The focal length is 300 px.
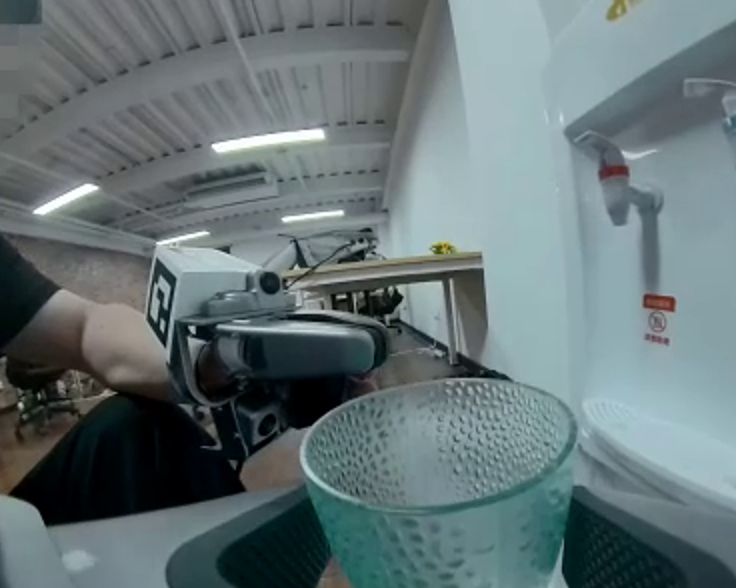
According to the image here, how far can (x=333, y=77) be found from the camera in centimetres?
317.9

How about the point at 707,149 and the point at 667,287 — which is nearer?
the point at 707,149

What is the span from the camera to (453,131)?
1.895 m

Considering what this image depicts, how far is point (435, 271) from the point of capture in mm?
1396

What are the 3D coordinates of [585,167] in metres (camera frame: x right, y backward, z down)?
(0.213, -0.250, -0.141)

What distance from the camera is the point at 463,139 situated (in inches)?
68.18

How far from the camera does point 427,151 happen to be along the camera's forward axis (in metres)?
2.633

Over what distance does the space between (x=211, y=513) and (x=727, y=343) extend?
0.979ft

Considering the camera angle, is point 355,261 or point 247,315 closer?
point 247,315

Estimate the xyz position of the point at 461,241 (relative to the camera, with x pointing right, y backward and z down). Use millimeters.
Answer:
(614, -1974, -372)

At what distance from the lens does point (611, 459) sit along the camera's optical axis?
0.203 metres

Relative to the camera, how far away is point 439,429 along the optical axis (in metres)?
0.097

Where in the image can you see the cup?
[445, 521]

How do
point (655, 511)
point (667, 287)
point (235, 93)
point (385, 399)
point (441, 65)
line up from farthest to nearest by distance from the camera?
point (235, 93), point (441, 65), point (667, 287), point (385, 399), point (655, 511)

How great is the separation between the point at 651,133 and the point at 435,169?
2422mm

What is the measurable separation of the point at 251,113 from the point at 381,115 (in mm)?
1709

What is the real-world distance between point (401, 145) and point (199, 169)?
9.804 ft

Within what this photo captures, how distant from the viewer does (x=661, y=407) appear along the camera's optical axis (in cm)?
17.2
